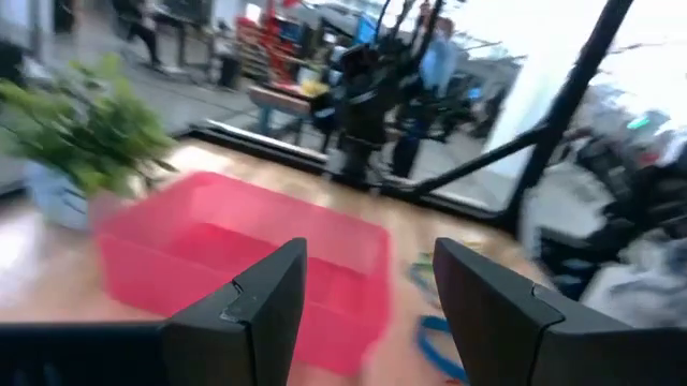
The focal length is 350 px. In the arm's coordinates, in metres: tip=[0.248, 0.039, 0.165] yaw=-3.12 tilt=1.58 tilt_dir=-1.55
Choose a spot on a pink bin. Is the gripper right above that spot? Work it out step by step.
Pink bin: pixel (179, 241)
Where the gripper would land: below the image
Offset right in the image ≈ -0.161 m
Offset up in the image ≈ 0.255 m
Image right, in the arm's axes = (cos(yaw), sin(yaw)) = (cos(-3.12), sin(-3.12)) = (-1.000, -0.022)
Image up, in the arm's axes = (-sin(yaw), cos(yaw)) = (0.022, -1.000)
Move = offset right × image right + offset up × image up = -0.161 × (-1.000, -0.022) + 0.255 × (0.022, -1.000) = (0.167, -0.251) m
New position = tip + move = (0.248, 0.039) + (0.167, -0.251) = (0.415, -0.212) m
Length of the move = √(0.167² + (-0.251)²) = 0.301 m
Lined up (within 0.02 m)? 0.301 ≥ 0.02, so no
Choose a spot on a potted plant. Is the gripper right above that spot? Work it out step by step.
Potted plant: pixel (84, 130)
Where the gripper would land: below the image
Offset right in the image ≈ -0.254 m
Offset up in the image ≈ 0.233 m
Image right, in the arm's axes = (cos(yaw), sin(yaw)) = (cos(-3.12), sin(-3.12)) = (-1.000, -0.022)
Image up, in the arm's axes = (-sin(yaw), cos(yaw)) = (0.022, -1.000)
Move = offset right × image right + offset up × image up = -0.254 × (-1.000, -0.022) + 0.233 × (0.022, -1.000) = (0.259, -0.227) m
New position = tip + move = (0.248, 0.039) + (0.259, -0.227) = (0.507, -0.188) m
Length of the move = √(0.259² + (-0.227)²) = 0.344 m
Lined up (within 0.02 m)? 0.344 ≥ 0.02, so no
